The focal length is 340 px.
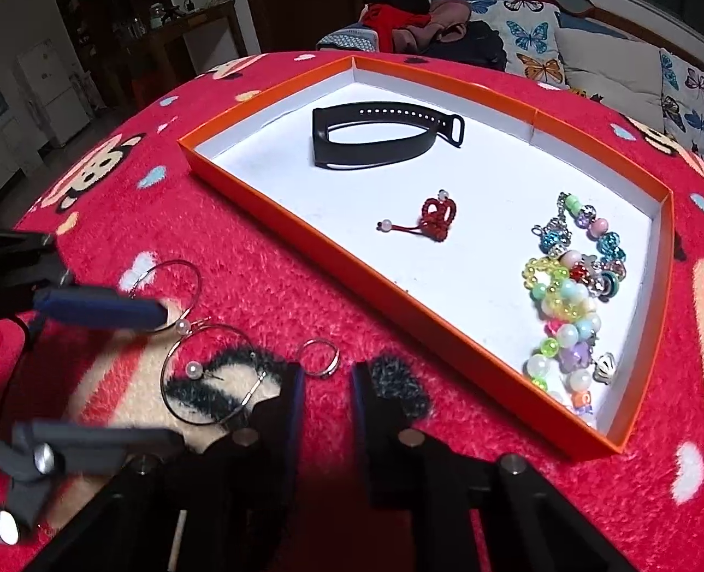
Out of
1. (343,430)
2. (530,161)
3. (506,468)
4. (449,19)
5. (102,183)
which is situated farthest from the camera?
(449,19)

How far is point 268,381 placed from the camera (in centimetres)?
13.0

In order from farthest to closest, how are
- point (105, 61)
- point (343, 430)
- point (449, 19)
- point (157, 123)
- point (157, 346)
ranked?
point (105, 61), point (449, 19), point (157, 123), point (157, 346), point (343, 430)

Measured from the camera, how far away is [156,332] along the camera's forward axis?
147 millimetres

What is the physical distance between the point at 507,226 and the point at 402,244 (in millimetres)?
60

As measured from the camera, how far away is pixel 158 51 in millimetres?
1421

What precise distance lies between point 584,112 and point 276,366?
375 mm

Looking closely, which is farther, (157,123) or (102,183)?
(157,123)

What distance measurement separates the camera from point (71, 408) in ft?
0.400

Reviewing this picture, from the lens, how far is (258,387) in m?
0.128

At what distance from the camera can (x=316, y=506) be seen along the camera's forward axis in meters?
0.099

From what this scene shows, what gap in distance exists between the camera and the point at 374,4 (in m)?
1.055

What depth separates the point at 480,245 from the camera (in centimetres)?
15.9

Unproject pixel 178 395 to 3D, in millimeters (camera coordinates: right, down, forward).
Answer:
(-75, 48, 127)

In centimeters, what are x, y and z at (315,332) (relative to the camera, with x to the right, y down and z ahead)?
(-1.6, 2.0, 14.1)

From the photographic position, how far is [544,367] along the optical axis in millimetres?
117

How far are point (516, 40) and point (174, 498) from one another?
1724 mm

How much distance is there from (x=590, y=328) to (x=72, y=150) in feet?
13.705

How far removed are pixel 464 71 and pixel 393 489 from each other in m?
0.410

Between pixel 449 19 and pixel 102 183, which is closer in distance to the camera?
pixel 102 183

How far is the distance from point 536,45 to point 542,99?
1.350 metres

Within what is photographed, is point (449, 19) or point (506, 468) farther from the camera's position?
point (449, 19)

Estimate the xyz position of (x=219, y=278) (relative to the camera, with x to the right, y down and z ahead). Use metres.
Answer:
(-0.068, -0.004, 0.164)
